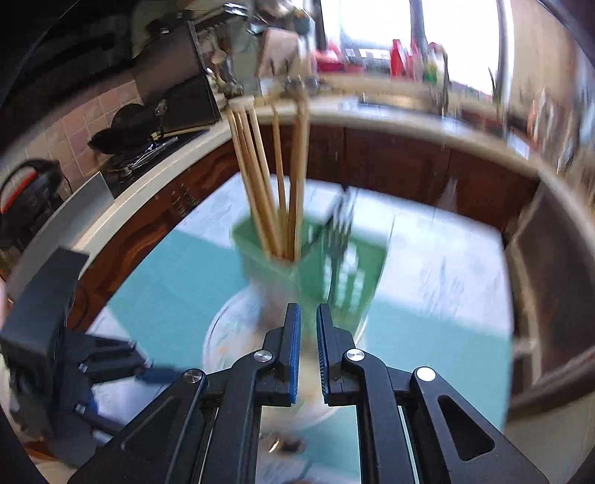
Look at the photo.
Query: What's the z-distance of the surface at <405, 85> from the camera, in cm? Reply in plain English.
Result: The surface at <405, 85> sits 111.3 centimeters from the camera.
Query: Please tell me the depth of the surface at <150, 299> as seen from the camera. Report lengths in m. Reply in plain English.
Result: The surface at <150, 299> is at a depth of 0.390 meters.
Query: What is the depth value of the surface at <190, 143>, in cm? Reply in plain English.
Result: Looking through the camera, the surface at <190, 143> is about 74.0 centimeters away.
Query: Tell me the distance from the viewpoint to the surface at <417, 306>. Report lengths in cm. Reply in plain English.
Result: The range from the camera to the surface at <417, 306> is 34.4 centimeters.
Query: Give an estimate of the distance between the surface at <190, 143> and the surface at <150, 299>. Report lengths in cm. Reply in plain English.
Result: As the crow flies, the surface at <190, 143> to the surface at <150, 299> is 64.6 centimeters.
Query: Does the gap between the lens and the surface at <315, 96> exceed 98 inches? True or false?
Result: False.
